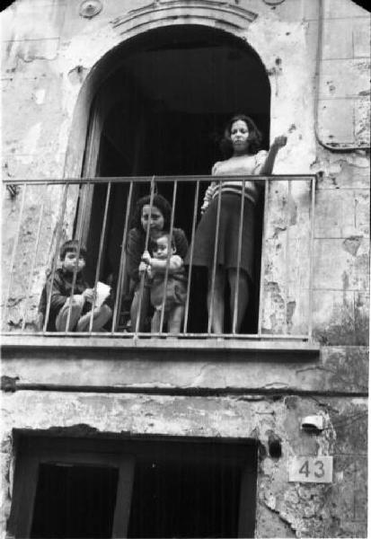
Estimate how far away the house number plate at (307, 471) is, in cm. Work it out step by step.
Opposite edges: (288, 469), (333, 469)
True size ~ 29.1 cm
Apparent size = 333 - 288 = 45 px
Focal length ~ 900 px
Distance = focal length * true size / apparent size = 900 * 29.1 / 45 = 582.0 cm
